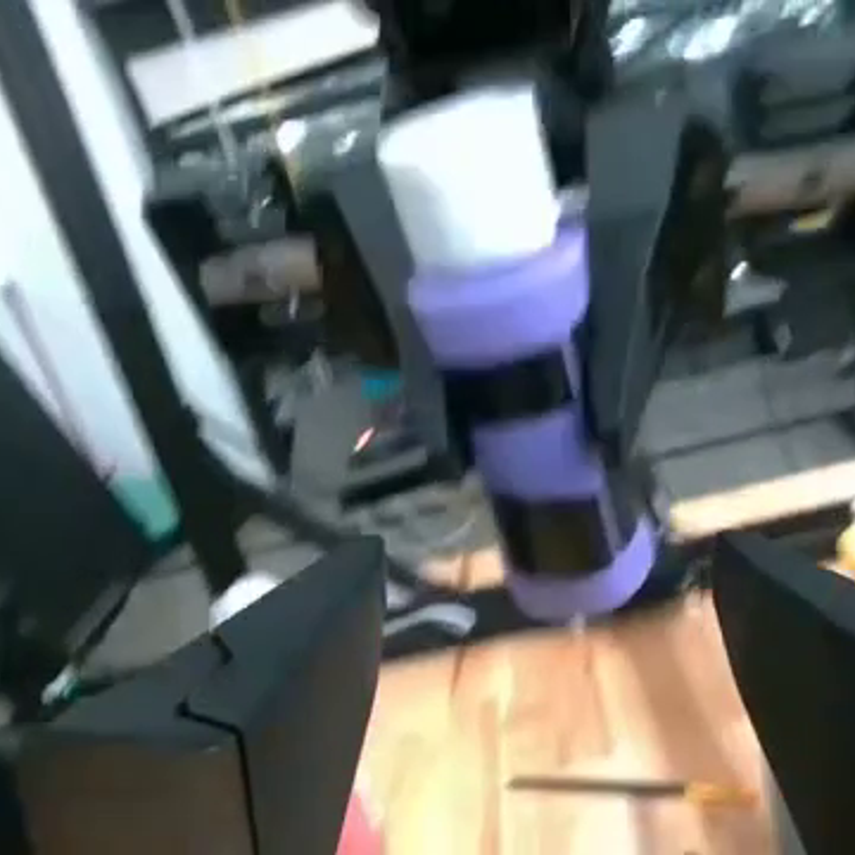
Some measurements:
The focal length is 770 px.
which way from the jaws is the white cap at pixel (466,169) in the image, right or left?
left
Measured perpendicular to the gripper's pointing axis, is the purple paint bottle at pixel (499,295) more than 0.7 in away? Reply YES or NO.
YES
